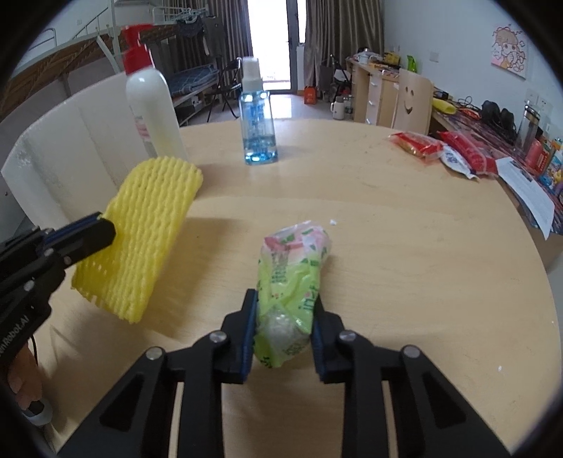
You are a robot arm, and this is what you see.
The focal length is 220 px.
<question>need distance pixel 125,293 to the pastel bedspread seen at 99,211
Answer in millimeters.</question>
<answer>not visible</answer>
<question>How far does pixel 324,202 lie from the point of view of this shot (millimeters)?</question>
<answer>198 mm</answer>
